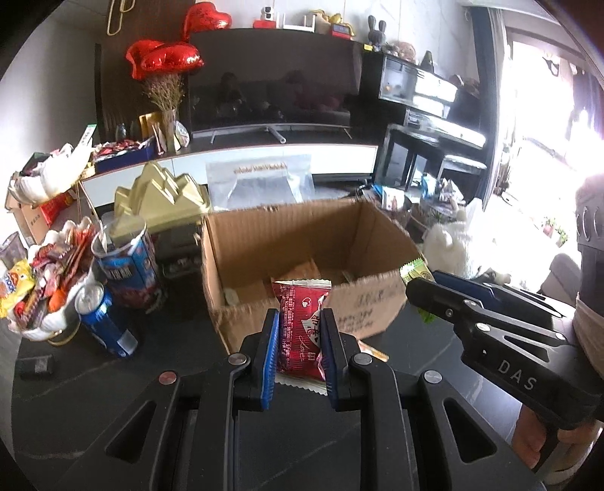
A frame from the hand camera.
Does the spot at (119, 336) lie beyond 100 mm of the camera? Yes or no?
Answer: yes
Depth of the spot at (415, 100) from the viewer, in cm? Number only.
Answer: 136.3
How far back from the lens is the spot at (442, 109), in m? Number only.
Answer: 1.463
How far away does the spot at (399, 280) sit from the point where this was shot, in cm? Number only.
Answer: 23.0
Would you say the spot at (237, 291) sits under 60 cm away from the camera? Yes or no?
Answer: yes
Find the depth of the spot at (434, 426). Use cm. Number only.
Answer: 4.5
